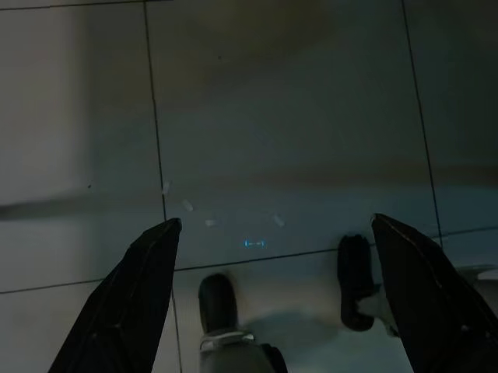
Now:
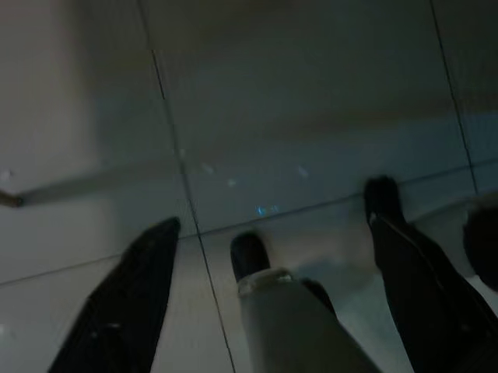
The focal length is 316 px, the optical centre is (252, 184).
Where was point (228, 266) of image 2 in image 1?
[195, 306]
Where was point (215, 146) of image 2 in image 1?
[198, 185]
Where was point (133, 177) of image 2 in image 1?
[115, 205]
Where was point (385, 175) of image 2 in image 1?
[360, 235]
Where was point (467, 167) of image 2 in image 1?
[437, 235]
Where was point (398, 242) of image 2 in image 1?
on the gripper
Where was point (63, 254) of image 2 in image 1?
[32, 273]
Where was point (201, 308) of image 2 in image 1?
[162, 345]
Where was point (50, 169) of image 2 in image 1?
[35, 187]
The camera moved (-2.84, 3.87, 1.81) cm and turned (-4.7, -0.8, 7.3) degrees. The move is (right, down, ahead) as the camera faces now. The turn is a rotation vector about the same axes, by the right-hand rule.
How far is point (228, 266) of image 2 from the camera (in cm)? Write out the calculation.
Same point in image 1: (195, 306)
Lens distortion: small
Corrected for the turn = (195, 306) rotated by (4.7, 0.8, -7.3) degrees = (215, 283)
Disparity in y = 283 - 266 = 17 px
Pixels from centre = 283 - 184 = 99 px
Depth = (focal length × move down - pixels from centre × move ahead) / disparity = (316 × 3.87 - 99 × 1.81) / 17 = (1222.92 - 179.19) / 17 = 1043.73 / 17 = 61.4 cm
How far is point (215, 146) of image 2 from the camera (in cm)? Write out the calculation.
Same point in image 1: (198, 185)
Lens distortion: small
Corrected for the turn = (198, 185) rotated by (4.7, 0.8, -7.3) degrees = (201, 166)
Disparity in y = 166 - 146 = 20 px
Pixels from centre = 166 - 184 = -18 px
Depth = (focal length × move down - pixels from centre × move ahead) / disparity = (316 × 3.87 - (-18) × 1.81) / 20 = (1222.92 - (-32.58)) / 20 = 1255.5 / 20 = 62.8 cm
